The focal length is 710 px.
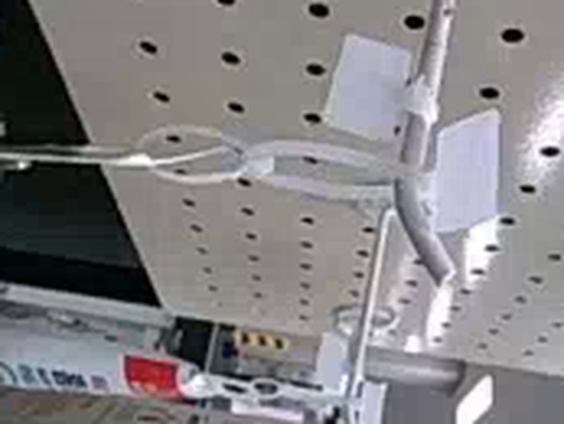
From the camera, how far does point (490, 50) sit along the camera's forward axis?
0.21 m

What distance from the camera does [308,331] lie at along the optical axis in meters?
0.48

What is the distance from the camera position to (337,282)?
40.2cm

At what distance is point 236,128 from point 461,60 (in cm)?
9.6

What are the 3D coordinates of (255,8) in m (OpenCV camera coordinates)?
(-0.008, -0.063, 0.213)

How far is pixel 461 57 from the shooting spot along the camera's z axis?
0.22 metres

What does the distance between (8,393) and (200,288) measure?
122mm

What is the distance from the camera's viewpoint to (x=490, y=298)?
1.258 ft

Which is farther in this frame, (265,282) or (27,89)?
(265,282)

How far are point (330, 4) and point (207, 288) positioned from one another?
267 millimetres

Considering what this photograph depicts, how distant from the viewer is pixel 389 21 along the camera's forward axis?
209 millimetres

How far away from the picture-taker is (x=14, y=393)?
15.96 inches

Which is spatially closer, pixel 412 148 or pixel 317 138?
pixel 412 148

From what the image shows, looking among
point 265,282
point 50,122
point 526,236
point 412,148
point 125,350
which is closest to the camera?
point 412,148

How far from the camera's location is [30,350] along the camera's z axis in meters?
0.26

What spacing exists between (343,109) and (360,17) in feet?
0.32

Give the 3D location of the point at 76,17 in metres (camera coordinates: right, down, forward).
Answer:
(-0.069, -0.066, 0.233)

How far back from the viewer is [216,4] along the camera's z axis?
215mm

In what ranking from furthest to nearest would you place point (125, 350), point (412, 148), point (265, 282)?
point (265, 282)
point (125, 350)
point (412, 148)

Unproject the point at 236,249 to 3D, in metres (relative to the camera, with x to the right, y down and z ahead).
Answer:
(-0.024, 0.019, 0.381)

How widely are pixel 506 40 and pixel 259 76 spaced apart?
0.276 ft

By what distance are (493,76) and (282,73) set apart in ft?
0.23
